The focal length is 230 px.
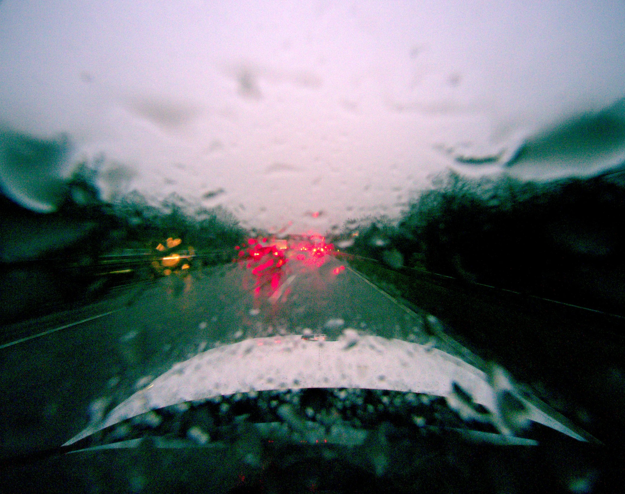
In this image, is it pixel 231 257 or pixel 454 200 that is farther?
pixel 231 257

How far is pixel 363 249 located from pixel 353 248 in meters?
0.88

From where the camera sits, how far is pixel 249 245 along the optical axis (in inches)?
586

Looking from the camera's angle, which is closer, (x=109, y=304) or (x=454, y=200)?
(x=109, y=304)

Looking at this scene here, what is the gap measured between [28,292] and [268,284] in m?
9.73

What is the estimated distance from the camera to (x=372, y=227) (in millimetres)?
21542

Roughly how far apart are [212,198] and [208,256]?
5373mm

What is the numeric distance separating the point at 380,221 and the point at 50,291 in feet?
67.1

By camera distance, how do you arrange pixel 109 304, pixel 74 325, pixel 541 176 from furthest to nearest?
pixel 541 176 → pixel 109 304 → pixel 74 325

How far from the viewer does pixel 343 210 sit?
21.7 meters

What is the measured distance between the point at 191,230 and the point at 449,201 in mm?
22862

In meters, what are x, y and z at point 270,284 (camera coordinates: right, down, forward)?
(-2.95, 2.46, 14.98)

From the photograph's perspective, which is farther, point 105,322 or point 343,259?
point 343,259

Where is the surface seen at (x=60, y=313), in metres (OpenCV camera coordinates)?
(-6.19, 1.62, 5.64)

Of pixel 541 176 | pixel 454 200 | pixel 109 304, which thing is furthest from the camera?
pixel 454 200

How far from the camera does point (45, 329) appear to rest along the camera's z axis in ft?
14.7

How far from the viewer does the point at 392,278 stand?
10157mm

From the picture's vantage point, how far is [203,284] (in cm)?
2188

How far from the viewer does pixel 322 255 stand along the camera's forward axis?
35588 millimetres

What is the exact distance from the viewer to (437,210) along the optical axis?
67.9 feet

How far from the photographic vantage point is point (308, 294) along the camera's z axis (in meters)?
7.48

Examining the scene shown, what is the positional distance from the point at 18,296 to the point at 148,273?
5383 millimetres

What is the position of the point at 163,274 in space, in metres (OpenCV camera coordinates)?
(-8.93, 1.63, 13.60)
